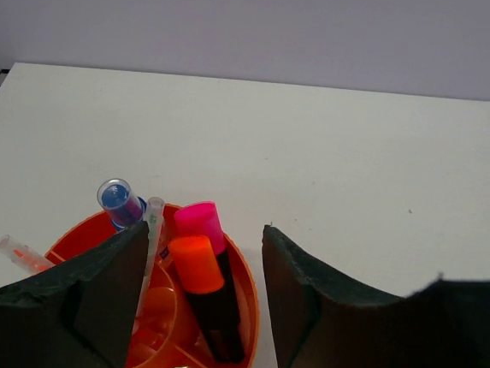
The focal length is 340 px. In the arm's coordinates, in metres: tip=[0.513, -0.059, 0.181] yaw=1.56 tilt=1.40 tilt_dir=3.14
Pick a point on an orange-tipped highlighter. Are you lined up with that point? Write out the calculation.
Orange-tipped highlighter: pixel (192, 252)
Where the gripper would land if it went straight down: (211, 271)
Gap right in the picture ≈ -0.010 m
Gap up in the picture ≈ 0.009 m
Picture right, in the arm's axes = (cos(yaw), sin(yaw)) = (cos(1.56), sin(1.56)) = (0.011, 1.000)
Picture up, in the arm's axes = (-sin(yaw), cos(yaw)) = (-1.000, 0.011)
Move = gap right × picture right + gap up × picture up = -0.010 × (0.011, 1.000) + 0.009 × (-1.000, 0.011) = (-0.009, -0.010) m
Target = tip + move = (0.513, -0.059) + (-0.009, -0.010) = (0.504, -0.069) m
Length of the move = √((-0.009)² + (-0.010)²) = 0.013 m
Lined up (within 0.02 m)? 0.013 < 0.02, so yes
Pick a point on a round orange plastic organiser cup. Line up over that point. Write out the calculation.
Round orange plastic organiser cup: pixel (169, 364)
Where the gripper would land if it went straight down: (211, 271)
Gap right in the picture ≈ -0.026 m
Gap up in the picture ≈ -0.047 m
Picture right, in the arm's axes = (cos(yaw), sin(yaw)) = (cos(1.56), sin(1.56)) = (0.011, 1.000)
Picture up, in the arm's axes = (-sin(yaw), cos(yaw)) = (-1.000, 0.011)
Move = gap right × picture right + gap up × picture up = -0.026 × (0.011, 1.000) + (-0.047) × (-1.000, 0.011) = (0.047, -0.027) m
Target = tip + move = (0.513, -0.059) + (0.047, -0.027) = (0.560, -0.086) m
Length of the move = √(0.047² + (-0.027)²) = 0.054 m
Already lined up (within 0.02 m)? 0.054 ≥ 0.02, so no
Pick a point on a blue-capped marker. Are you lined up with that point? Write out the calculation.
Blue-capped marker: pixel (126, 209)
Where the gripper would land if it went straight down: (211, 271)
Gap right in the picture ≈ -0.041 m
Gap up in the picture ≈ 0.021 m
Picture right, in the arm's axes = (cos(yaw), sin(yaw)) = (cos(1.56), sin(1.56)) = (0.011, 1.000)
Picture up, in the arm's axes = (-sin(yaw), cos(yaw)) = (-1.000, 0.011)
Move = gap right × picture right + gap up × picture up = -0.041 × (0.011, 1.000) + 0.021 × (-1.000, 0.011) = (-0.021, -0.041) m
Target = tip + move = (0.513, -0.059) + (-0.021, -0.041) = (0.492, -0.100) m
Length of the move = √((-0.021)² + (-0.041)²) = 0.046 m
Lined up (within 0.02 m)? 0.046 ≥ 0.02, so no
